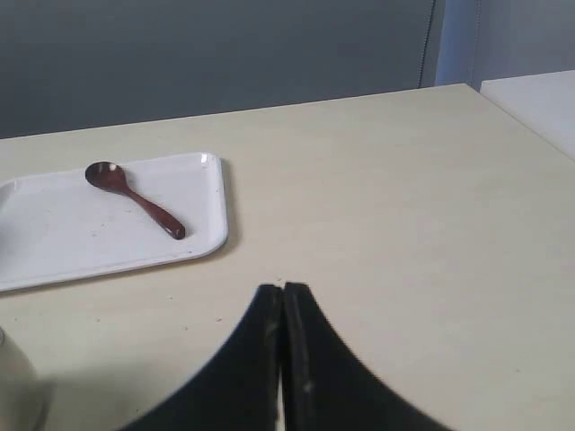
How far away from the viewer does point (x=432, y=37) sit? ~94.9 centimeters
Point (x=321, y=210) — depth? ~44.8 centimeters
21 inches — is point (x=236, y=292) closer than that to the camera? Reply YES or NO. YES
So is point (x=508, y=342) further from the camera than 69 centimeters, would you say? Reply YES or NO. NO
